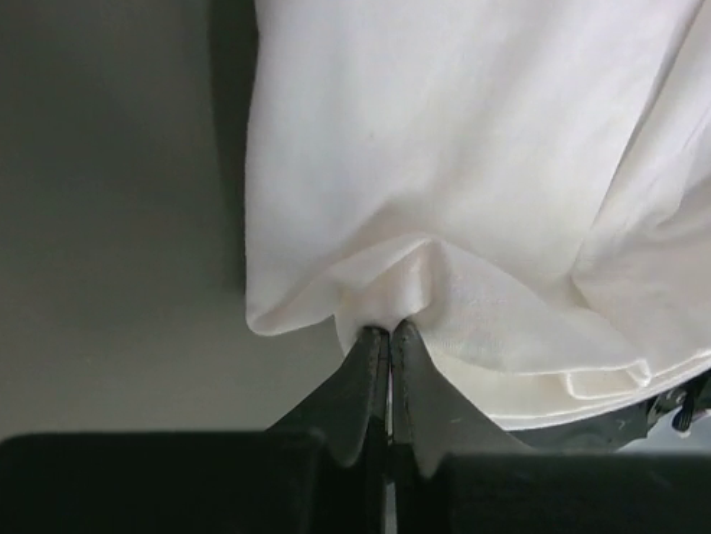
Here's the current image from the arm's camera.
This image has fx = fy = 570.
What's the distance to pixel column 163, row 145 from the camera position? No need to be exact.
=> roughly 114 millimeters
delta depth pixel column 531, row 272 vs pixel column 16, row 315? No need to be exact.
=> roughly 67 millimeters
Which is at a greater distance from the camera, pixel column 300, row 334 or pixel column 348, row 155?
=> pixel column 300, row 334
